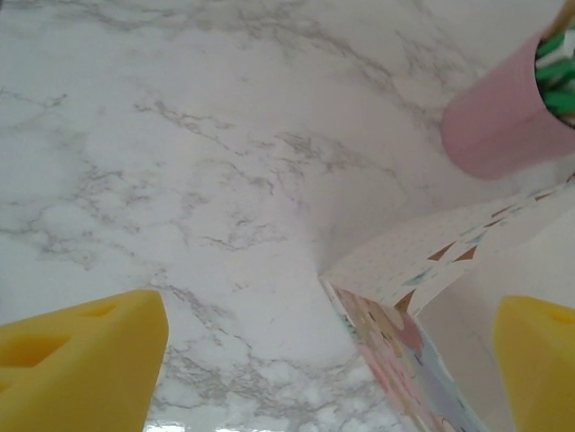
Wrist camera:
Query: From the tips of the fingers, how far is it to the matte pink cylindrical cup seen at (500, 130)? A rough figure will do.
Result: 0.31 m
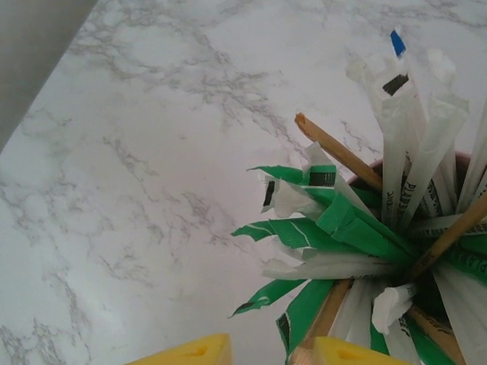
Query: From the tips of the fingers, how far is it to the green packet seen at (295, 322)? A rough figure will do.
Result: 0.03 m
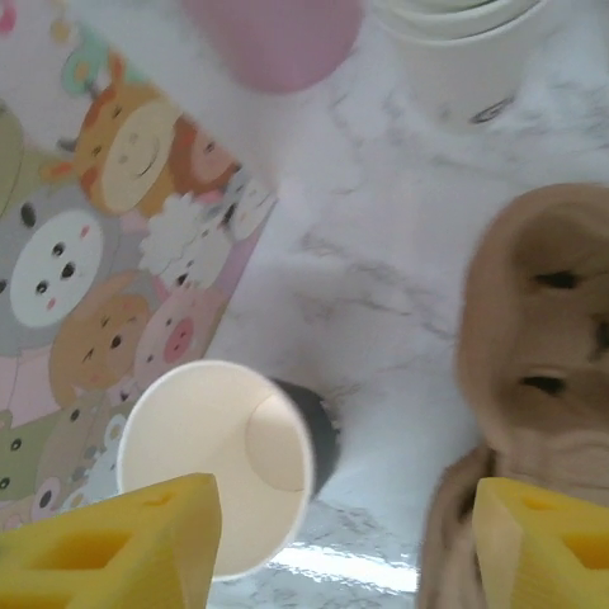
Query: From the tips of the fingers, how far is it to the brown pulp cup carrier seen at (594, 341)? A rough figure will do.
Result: 0.18 m
